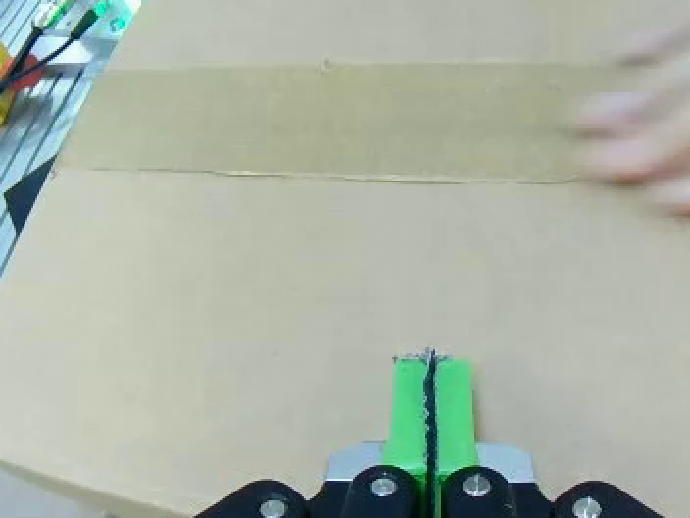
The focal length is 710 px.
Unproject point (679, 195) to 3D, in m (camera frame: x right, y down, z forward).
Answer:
(0.087, -0.016, 0.172)

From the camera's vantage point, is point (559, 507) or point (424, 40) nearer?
point (559, 507)

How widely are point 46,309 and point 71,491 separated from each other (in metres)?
0.054

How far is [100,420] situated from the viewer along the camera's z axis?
175mm

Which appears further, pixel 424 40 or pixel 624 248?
pixel 424 40

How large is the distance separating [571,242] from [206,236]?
0.102 metres

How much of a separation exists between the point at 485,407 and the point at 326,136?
103mm

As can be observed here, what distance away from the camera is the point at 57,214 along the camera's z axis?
22.2 centimetres

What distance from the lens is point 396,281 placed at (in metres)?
0.184

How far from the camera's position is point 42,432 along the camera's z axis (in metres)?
0.178

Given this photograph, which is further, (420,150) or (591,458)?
(420,150)

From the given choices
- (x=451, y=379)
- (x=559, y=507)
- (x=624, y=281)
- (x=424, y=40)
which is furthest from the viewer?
(x=424, y=40)

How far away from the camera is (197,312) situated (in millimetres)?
188

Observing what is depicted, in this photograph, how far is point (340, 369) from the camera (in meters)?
0.169

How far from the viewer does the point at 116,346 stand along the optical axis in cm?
18.7

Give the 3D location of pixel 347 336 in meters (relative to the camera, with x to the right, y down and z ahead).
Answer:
(0.001, 0.019, 0.176)

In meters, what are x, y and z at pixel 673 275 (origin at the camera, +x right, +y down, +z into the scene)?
(0.077, 0.005, 0.156)

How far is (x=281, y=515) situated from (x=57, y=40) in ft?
2.318

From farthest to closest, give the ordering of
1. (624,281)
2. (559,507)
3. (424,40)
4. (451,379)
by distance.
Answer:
(424,40)
(624,281)
(451,379)
(559,507)

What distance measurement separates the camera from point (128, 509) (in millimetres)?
174

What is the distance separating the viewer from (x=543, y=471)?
0.142m

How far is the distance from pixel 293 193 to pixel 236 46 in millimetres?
78

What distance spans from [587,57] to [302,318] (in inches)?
4.75
